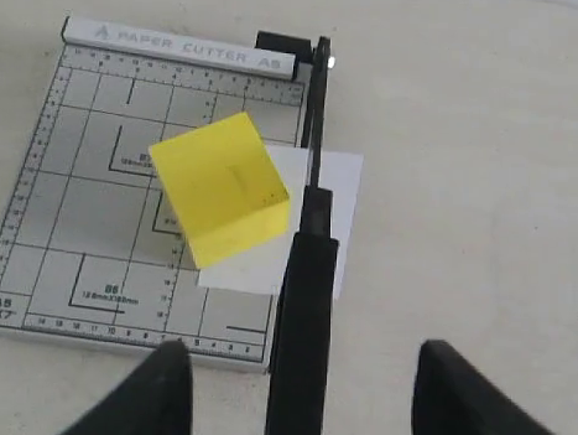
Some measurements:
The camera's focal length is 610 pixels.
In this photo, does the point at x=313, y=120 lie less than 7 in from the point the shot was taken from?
no

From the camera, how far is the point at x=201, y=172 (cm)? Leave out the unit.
34.3

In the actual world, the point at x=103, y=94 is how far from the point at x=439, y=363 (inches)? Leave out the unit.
14.8

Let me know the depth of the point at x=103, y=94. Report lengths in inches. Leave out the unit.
16.9

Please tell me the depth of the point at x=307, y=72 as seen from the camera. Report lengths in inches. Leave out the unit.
17.6

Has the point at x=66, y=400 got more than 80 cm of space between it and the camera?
no

